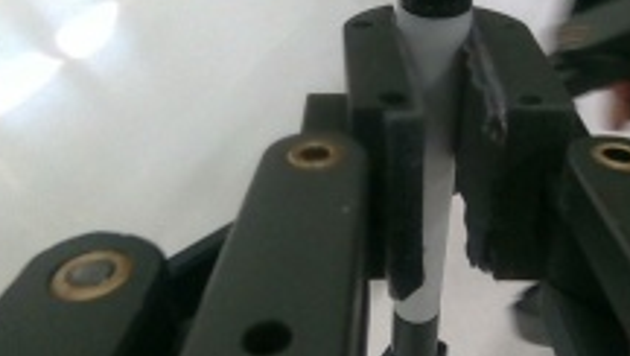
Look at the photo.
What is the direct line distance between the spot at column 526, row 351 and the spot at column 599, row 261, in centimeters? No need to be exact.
Around 19 cm.
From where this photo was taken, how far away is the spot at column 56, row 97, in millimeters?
The depth is 193 mm.
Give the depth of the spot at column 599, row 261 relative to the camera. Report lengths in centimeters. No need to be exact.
It's roughly 7 cm from the lens.
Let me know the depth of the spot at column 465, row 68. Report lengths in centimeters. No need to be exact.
The spot at column 465, row 68 sits about 10 cm away.
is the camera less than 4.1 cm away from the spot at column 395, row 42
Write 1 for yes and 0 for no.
0
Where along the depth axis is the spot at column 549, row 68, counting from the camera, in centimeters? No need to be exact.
That's 9 cm.
